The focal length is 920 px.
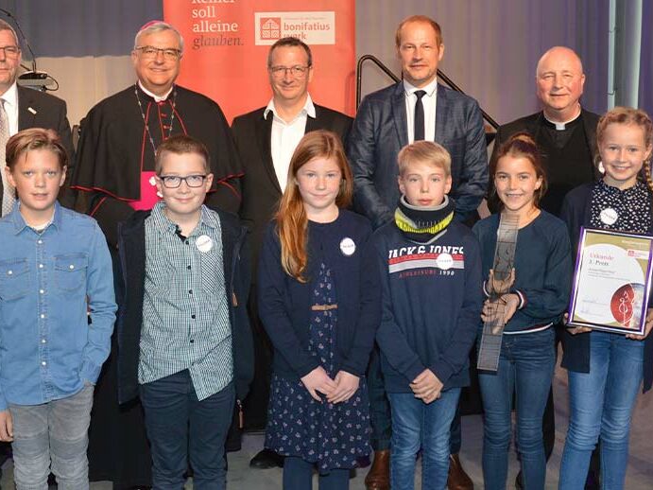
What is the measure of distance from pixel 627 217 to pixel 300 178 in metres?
1.11

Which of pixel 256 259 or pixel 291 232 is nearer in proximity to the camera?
pixel 291 232

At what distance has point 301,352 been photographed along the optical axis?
9.51ft

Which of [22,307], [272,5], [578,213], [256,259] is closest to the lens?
[22,307]

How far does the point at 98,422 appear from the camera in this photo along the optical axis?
11.8ft

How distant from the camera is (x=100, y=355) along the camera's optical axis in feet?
9.24

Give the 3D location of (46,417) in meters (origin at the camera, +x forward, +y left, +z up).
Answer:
(2.81, 0.87, -0.54)

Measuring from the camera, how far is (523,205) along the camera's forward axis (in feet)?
10.3

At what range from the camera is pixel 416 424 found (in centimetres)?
309

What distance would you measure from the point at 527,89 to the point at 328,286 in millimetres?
7068

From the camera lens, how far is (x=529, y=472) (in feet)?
10.4

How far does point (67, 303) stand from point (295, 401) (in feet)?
2.57

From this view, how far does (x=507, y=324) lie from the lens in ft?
10.2

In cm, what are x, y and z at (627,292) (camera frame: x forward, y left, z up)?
(312, -97, -15)

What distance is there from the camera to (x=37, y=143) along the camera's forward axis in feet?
9.01

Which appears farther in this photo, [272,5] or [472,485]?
[272,5]

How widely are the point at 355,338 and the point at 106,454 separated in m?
1.30

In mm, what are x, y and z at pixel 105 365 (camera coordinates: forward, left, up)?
(3388, 823, -450)

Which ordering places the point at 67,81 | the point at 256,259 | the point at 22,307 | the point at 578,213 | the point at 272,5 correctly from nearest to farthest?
the point at 22,307, the point at 578,213, the point at 256,259, the point at 272,5, the point at 67,81

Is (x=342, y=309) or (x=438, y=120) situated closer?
(x=342, y=309)

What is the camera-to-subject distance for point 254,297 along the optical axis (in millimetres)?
3748

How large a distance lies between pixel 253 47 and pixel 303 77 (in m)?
2.25

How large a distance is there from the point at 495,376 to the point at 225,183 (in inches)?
49.5
